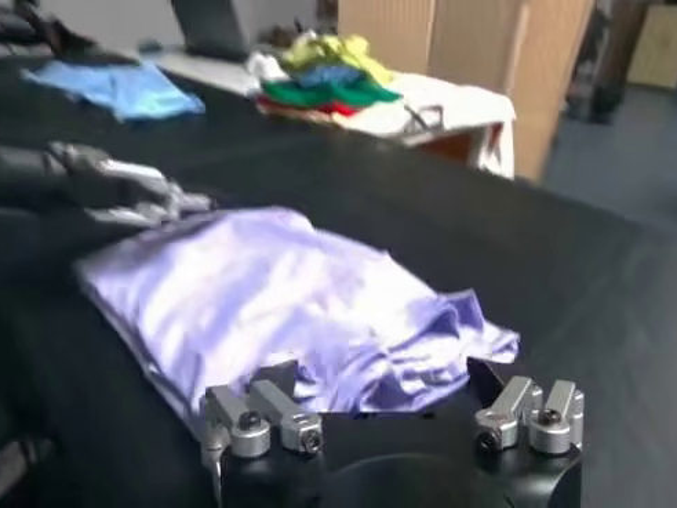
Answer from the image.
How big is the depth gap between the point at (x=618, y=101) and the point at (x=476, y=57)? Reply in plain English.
Estimated 2.184 metres.

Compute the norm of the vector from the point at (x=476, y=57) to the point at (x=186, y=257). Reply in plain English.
Roughly 2.181 metres.

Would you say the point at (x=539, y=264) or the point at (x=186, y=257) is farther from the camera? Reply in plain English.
The farther one is the point at (x=539, y=264).

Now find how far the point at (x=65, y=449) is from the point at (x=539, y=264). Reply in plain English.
Close to 0.409 metres.

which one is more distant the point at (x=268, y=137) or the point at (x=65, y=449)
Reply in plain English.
The point at (x=268, y=137) is deeper.

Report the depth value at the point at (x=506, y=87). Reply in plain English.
2.071 metres from the camera.

